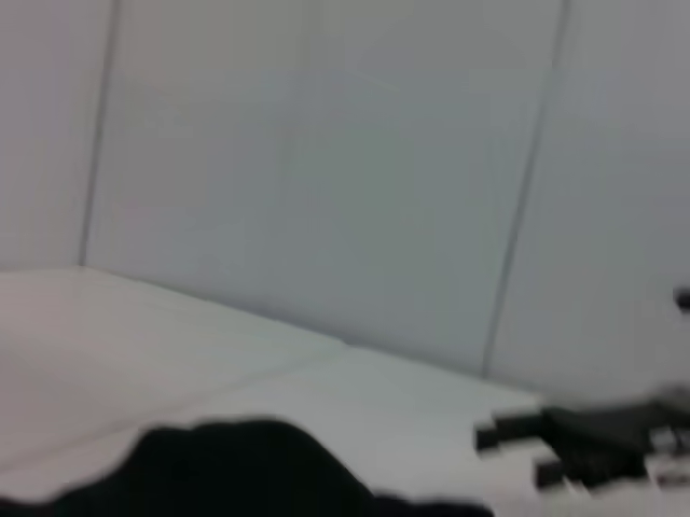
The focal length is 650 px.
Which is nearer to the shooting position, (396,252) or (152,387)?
(152,387)

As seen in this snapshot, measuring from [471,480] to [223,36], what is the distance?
31.58 inches

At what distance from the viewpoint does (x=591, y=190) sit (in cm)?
86.7

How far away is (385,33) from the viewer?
96.3cm

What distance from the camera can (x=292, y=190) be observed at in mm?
1046

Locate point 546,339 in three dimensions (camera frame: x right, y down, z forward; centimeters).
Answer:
(28.5, 10.6, 90.5)

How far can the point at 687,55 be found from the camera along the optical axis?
81.5 centimetres

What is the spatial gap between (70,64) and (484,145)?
702 millimetres

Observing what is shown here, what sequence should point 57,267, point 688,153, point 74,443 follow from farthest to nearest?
1. point 57,267
2. point 688,153
3. point 74,443

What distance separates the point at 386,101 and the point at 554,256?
1.078 feet

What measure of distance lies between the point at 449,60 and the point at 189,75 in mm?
442

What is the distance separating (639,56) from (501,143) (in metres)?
0.196

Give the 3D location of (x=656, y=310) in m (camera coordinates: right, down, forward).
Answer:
(0.407, 0.062, 0.849)

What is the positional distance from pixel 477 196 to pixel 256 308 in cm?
40.6

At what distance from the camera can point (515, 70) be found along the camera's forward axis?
2.932ft

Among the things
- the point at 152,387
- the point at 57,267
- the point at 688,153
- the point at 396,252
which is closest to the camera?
the point at 152,387

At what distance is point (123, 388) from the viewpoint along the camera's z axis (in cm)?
66.4

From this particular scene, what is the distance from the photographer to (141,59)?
1137 millimetres

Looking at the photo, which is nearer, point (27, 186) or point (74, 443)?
point (74, 443)

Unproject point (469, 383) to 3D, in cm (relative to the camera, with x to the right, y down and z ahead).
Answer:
(17.9, 16.5, 89.4)

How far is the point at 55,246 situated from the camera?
1.171m

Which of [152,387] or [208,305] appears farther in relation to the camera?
[208,305]

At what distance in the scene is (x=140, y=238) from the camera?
1171mm
